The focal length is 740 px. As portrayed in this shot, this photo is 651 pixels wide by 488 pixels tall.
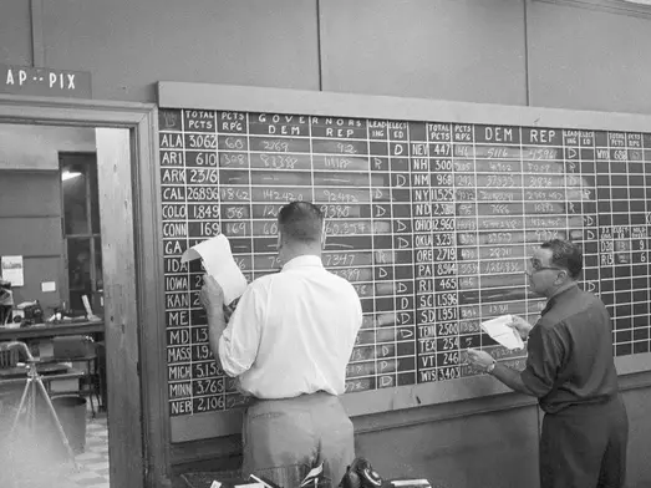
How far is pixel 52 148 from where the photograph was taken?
1147 centimetres

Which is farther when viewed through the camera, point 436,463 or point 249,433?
point 436,463

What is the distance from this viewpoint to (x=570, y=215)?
4.46 meters

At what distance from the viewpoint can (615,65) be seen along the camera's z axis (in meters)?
4.72

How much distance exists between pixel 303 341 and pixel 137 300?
0.80m

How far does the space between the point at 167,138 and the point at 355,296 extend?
1.08 meters

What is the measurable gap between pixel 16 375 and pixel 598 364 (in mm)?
4834

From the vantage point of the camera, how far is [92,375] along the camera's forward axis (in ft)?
30.6

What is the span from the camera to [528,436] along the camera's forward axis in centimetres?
435

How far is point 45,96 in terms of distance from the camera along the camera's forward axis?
2.97 m

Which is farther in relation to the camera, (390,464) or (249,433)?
(390,464)

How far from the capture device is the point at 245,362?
9.49 feet

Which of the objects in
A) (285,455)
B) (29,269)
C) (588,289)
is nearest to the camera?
(285,455)

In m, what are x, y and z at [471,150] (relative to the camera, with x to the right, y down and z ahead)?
(0.80, -0.52, 4.11)

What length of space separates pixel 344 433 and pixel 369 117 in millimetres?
1605

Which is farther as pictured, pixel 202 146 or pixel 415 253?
pixel 415 253

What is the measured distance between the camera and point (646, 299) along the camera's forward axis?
476 cm

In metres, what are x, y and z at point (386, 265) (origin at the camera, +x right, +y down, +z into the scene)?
(0.31, 0.11, 3.82)

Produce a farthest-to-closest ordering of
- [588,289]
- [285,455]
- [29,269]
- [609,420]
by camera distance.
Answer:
[29,269], [588,289], [609,420], [285,455]

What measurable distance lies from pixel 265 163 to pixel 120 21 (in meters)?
0.89

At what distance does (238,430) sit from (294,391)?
57cm

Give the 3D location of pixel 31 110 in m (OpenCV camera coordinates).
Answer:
(-1.18, -0.54, 2.94)

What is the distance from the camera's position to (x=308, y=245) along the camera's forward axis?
3021 millimetres
